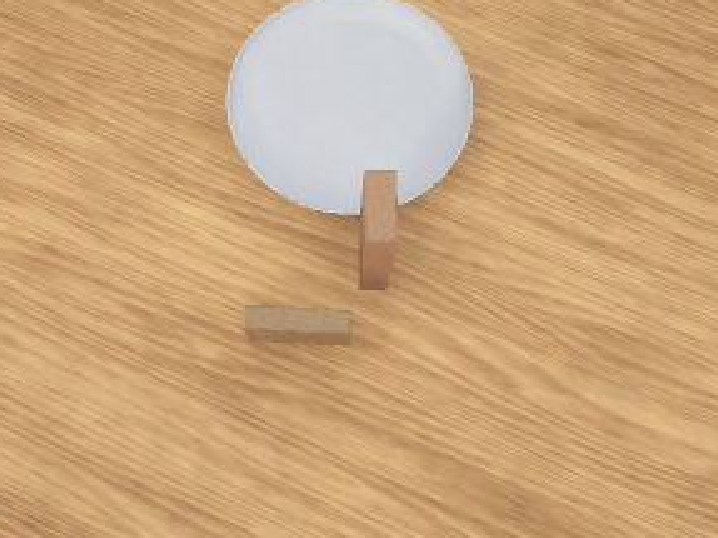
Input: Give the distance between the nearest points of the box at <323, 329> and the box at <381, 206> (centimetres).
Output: 2
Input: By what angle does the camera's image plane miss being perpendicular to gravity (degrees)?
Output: 14
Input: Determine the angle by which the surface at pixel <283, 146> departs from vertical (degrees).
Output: 90
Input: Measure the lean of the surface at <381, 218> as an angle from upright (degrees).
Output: 90
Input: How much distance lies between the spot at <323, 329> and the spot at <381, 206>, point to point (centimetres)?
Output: 8
